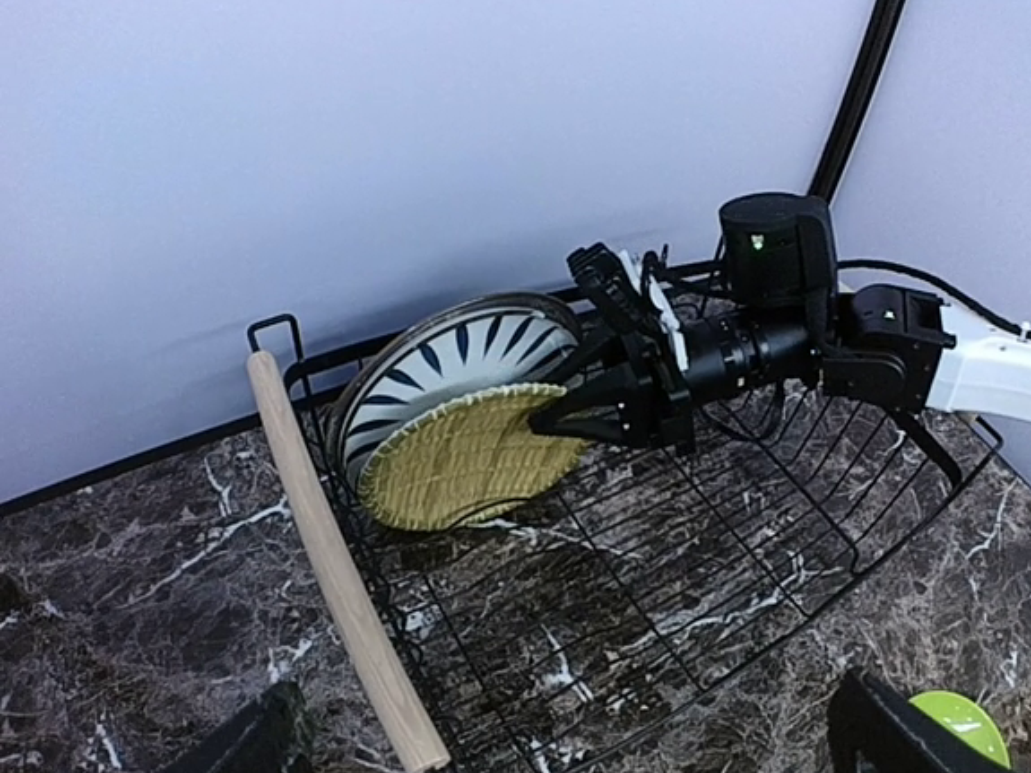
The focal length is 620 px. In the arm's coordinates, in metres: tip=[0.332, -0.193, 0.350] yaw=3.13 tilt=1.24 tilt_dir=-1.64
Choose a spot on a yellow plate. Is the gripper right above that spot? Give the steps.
Yellow plate: pixel (463, 460)
Going straight down, the gripper lands: below the picture
Gap right in the picture ≈ -0.036 m
Gap up in the picture ≈ 0.256 m
Picture right, in the arm's axes = (cos(yaw), sin(yaw)) = (cos(3.13), sin(3.13)) = (-1.000, 0.012)
Picture up, in the arm's axes = (-sin(yaw), cos(yaw)) = (-0.012, -1.000)
Move = gap right · picture right + gap up · picture up = -0.036 · (-1.000, 0.012) + 0.256 · (-0.012, -1.000) = (0.033, -0.256) m
New position = tip + move = (0.332, -0.193) + (0.033, -0.256) = (0.365, -0.449) m
Length of the move = √(0.033² + (-0.256)²) = 0.258 m
Lined up (within 0.02 m)? 0.258 ≥ 0.02, so no
